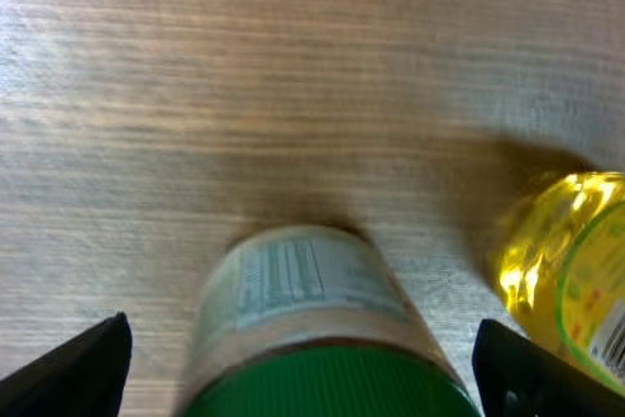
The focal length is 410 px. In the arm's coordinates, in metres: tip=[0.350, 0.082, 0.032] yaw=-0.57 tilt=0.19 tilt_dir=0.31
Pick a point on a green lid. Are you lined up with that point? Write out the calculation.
Green lid: pixel (329, 385)
Spot straight below the gripper: (286, 257)
Error right in the image ≈ 0.002 m
Error up in the image ≈ 0.008 m (measured parallel to the ground, though from here the point appears below the landing spot)
Image right, in the arm's axes = (cos(yaw), sin(yaw)) = (cos(-0.57), sin(-0.57)) = (0.842, -0.540)
Image up, in the arm's axes = (-sin(yaw), cos(yaw)) = (0.540, 0.842)
Move = error right × image right + error up × image up = 0.002 × (0.842, -0.540) + 0.008 × (0.540, 0.842) = (0.006, 0.006) m
Goal = tip + move = (0.350, 0.082) + (0.006, 0.006) = (0.356, 0.088) m
Length of the move = √(0.006² + 0.006²) = 0.008 m
Lined up (within 0.02 m)? 0.008 < 0.02, so yes
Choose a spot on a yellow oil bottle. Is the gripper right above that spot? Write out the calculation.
Yellow oil bottle: pixel (610, 279)
Spot straight below the gripper: (286, 257)
Error right in the image ≈ 0.079 m
Error up in the image ≈ 0.010 m (measured parallel to the ground, though from here the point appears below the landing spot)
Image right, in the arm's axes = (cos(yaw), sin(yaw)) = (cos(-0.57), sin(-0.57)) = (0.842, -0.540)
Image up, in the arm's axes = (-sin(yaw), cos(yaw)) = (0.540, 0.842)
Move = error right × image right + error up × image up = 0.079 × (0.842, -0.540) + 0.010 × (0.540, 0.842) = (0.072, -0.034) m
Goal = tip + move = (0.350, 0.082) + (0.072, -0.034) = (0.422, 0.048) m
Length of the move = √(0.072² + (-0.034)²) = 0.080 m
Lined up (within 0.02 m)? 0.080 ≥ 0.02, so no
